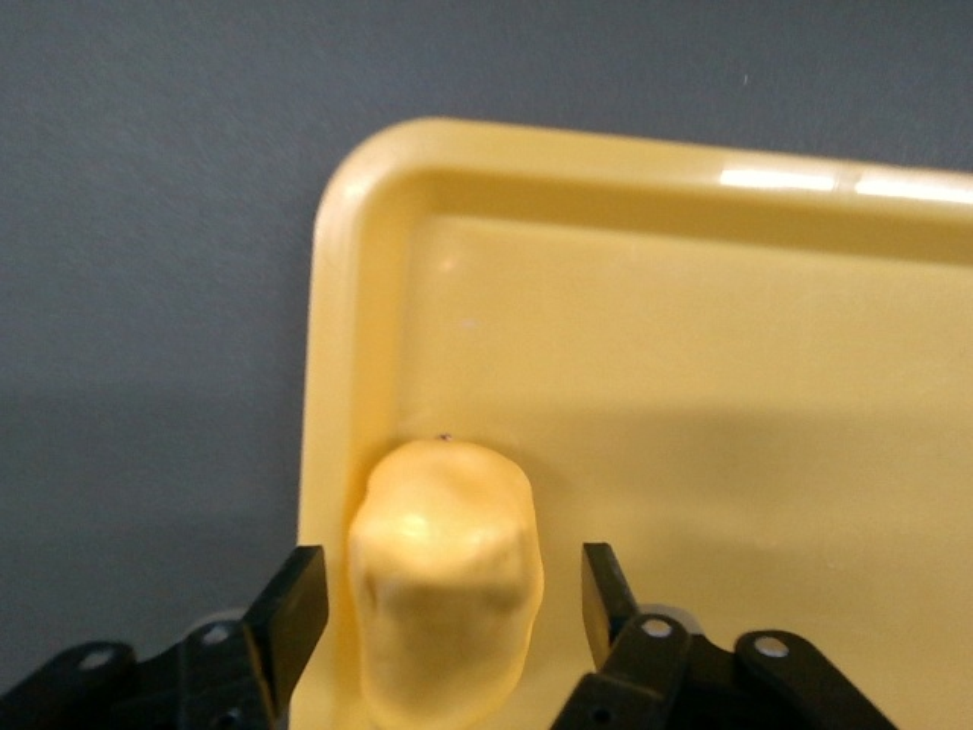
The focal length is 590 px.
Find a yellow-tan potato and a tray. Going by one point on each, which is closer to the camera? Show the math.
Yellow-tan potato: at (444, 578), depth ≈ 16.7 cm
Tray: at (683, 382), depth ≈ 21.5 cm
Compare the depths: 16.7 < 21.5
Answer: yellow-tan potato
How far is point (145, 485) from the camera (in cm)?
21.3
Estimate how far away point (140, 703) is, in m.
0.10
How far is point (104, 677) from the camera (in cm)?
9.9
